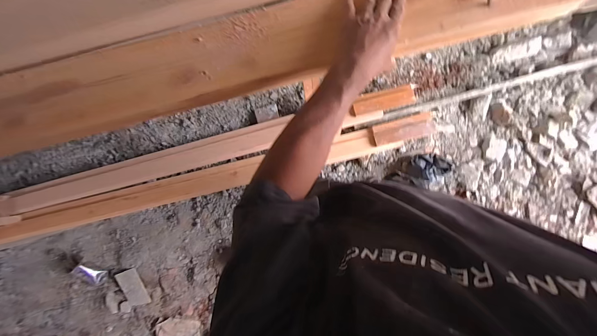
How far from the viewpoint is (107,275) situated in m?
1.381

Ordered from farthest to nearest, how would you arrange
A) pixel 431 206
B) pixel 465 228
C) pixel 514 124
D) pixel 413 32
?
pixel 514 124, pixel 413 32, pixel 431 206, pixel 465 228

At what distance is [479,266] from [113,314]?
1.744 meters

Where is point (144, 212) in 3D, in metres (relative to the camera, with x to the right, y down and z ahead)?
(-0.769, 0.224, 1.334)

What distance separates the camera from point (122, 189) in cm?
128.2

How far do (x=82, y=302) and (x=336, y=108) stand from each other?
5.776 feet

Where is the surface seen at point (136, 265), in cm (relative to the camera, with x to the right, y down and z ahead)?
(-83.2, 49.8, 136.6)

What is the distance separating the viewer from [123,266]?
137.1 centimetres

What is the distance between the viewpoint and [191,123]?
1239 millimetres

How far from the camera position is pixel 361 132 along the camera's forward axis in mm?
1223

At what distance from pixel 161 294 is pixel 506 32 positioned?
2.073 meters

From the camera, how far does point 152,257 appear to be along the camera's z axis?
1378 mm

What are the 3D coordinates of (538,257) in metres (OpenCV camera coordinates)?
(0.188, 0.070, 0.209)

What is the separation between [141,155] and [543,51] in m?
1.895

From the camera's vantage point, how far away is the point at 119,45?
40.2 cm

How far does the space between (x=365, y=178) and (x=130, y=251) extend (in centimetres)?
123.3

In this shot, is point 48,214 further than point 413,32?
Yes

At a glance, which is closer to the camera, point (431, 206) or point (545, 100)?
point (431, 206)

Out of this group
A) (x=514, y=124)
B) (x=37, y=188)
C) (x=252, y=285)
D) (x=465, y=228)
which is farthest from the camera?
(x=37, y=188)

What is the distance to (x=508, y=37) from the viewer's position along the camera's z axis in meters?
1.200

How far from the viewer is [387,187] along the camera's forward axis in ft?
1.286

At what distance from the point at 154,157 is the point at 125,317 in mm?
877
